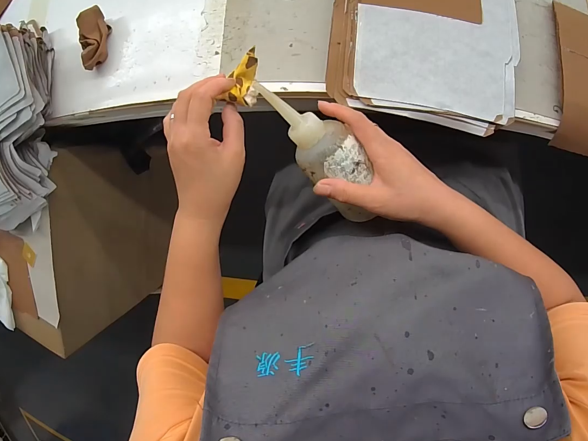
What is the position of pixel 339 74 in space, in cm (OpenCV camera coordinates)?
(4.8, -15.1, 32.1)

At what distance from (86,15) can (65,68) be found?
11.4cm

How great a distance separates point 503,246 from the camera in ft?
0.876

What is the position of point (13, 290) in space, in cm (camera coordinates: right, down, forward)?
(-64.8, 15.7, 56.0)

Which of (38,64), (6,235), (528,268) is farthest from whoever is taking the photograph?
(6,235)

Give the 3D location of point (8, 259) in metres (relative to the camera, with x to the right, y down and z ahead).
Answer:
(-0.636, 0.082, 0.541)

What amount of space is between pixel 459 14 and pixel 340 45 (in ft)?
0.457

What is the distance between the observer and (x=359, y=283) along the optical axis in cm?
22.5

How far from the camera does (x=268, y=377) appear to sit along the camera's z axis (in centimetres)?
19.6

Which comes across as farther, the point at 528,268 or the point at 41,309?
the point at 41,309

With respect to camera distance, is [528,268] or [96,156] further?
[96,156]

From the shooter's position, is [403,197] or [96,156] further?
[96,156]

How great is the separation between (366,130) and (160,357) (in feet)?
0.887

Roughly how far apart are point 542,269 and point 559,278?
0.027 m

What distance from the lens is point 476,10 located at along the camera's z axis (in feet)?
0.885

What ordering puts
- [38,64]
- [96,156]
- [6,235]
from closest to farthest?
[38,64] < [6,235] < [96,156]

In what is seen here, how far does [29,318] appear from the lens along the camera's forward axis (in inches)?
22.36

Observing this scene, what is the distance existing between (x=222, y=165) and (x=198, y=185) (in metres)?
0.027

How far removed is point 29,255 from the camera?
518 mm

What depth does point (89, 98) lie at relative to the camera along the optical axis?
400 millimetres

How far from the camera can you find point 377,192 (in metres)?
0.277

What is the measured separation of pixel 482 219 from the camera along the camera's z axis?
27.1 centimetres

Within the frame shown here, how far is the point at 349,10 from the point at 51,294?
27.21 inches
